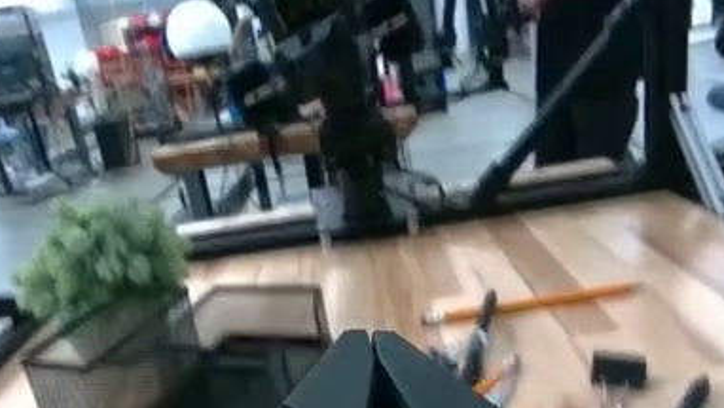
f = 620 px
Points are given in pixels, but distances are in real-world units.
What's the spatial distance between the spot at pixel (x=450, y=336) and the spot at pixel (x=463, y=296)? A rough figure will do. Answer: 7 centimetres
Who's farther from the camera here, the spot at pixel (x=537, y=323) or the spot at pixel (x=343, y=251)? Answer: the spot at pixel (x=343, y=251)
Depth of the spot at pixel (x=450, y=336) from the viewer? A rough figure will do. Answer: 49 centimetres
